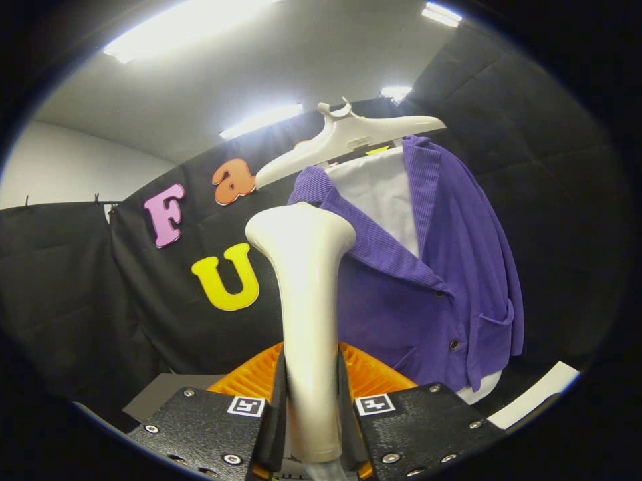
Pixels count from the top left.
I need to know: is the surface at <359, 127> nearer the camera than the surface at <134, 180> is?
Yes.
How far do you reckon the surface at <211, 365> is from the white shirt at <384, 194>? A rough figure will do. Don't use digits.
One thousand seventy-six millimetres.
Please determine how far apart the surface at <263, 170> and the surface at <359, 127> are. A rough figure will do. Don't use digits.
One hundred ninety-three millimetres.
